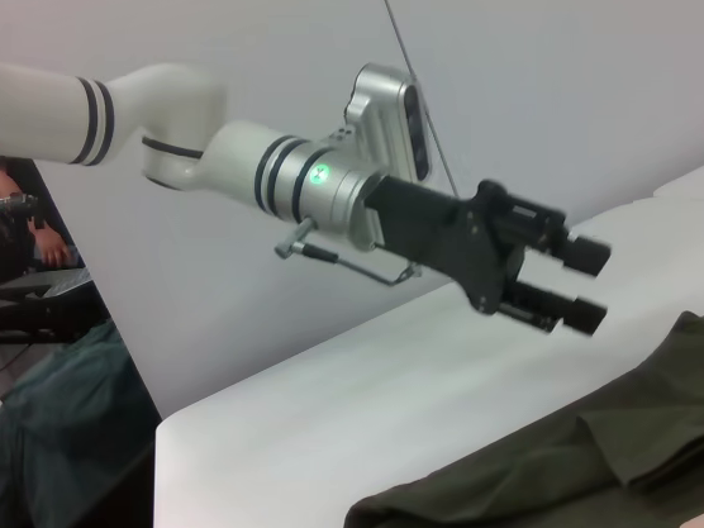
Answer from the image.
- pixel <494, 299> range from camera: 498 millimetres.
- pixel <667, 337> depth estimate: 488 millimetres.
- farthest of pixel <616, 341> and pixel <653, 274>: Pixel <653, 274>.
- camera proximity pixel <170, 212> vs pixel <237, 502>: Pixel <237, 502>.
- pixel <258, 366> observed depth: 869 millimetres.
